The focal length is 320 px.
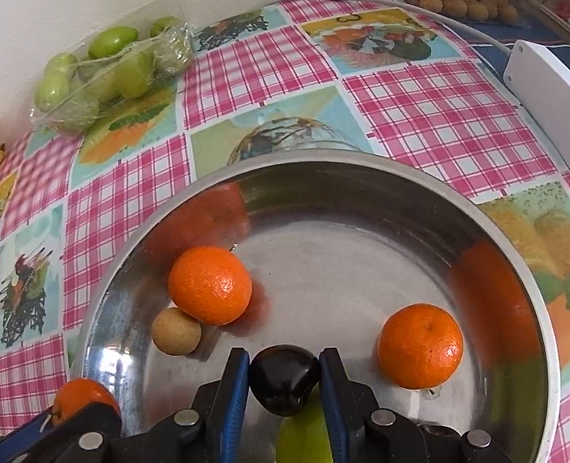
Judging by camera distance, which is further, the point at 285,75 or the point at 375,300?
the point at 285,75

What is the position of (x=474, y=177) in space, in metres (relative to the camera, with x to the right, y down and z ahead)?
(0.115, -0.037, 0.170)

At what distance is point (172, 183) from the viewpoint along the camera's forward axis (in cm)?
21.3

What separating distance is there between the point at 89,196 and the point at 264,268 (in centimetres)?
17.1

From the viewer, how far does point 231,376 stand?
0.095 m

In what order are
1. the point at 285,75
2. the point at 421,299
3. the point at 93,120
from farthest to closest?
the point at 93,120, the point at 285,75, the point at 421,299

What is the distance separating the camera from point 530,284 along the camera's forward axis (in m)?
0.107

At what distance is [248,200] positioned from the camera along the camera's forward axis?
0.168 m

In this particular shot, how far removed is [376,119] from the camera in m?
0.201

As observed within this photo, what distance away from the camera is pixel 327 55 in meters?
0.241

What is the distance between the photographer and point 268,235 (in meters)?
0.175

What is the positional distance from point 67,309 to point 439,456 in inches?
9.34

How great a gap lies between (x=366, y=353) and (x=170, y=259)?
11.3 centimetres

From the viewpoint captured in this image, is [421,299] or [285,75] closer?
[421,299]

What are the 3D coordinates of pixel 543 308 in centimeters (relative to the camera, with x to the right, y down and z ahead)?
(11.1, 2.8, 10.1)

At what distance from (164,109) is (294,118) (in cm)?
12.1

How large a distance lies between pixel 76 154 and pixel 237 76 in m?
0.174

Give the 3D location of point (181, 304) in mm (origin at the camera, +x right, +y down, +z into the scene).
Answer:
(-49, 34, 142)

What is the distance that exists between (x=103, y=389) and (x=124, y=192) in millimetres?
154

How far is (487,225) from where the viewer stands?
123mm

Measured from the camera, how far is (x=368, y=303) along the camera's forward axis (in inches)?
5.94

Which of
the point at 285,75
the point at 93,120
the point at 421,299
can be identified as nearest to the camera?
the point at 421,299

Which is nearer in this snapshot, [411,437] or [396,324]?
[411,437]
